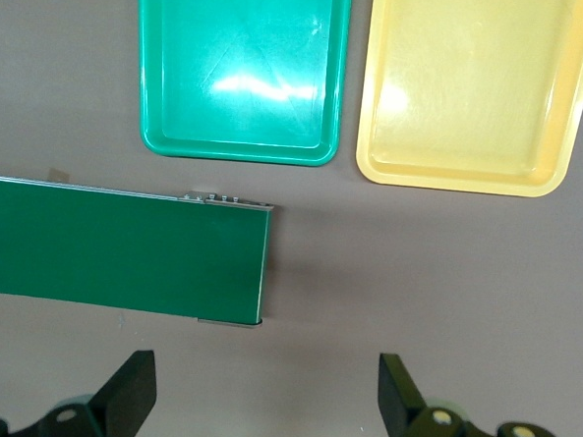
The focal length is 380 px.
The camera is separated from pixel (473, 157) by four hundred ninety-six millimetres.
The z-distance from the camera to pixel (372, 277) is five hundred thirty-nine millimetres.
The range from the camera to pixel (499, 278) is five hundred twenty-nine millimetres.
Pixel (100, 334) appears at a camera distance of five hundred eighty millimetres.
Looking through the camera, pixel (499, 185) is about four hundred seventy-eight millimetres away.
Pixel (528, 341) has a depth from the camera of five hundred forty-seven millimetres.
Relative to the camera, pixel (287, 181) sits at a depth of five hundred sixteen millimetres.
